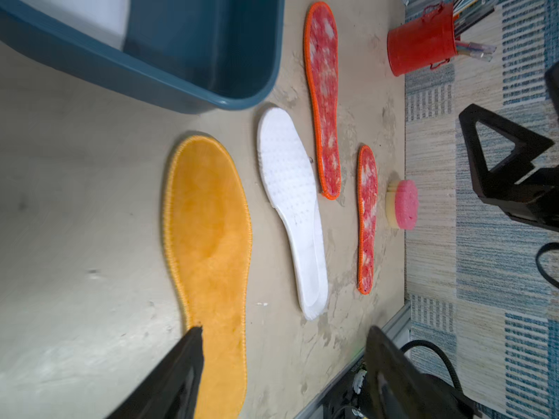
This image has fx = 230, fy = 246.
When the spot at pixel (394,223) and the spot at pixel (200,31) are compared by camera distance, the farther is the spot at pixel (394,223).
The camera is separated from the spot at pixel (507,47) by 0.47 meters.
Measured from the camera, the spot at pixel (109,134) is 0.15 meters away.
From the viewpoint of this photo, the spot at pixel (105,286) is 0.15 meters away.
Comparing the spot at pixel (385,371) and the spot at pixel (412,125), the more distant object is the spot at pixel (412,125).
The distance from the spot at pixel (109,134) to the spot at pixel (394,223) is 0.49 meters.
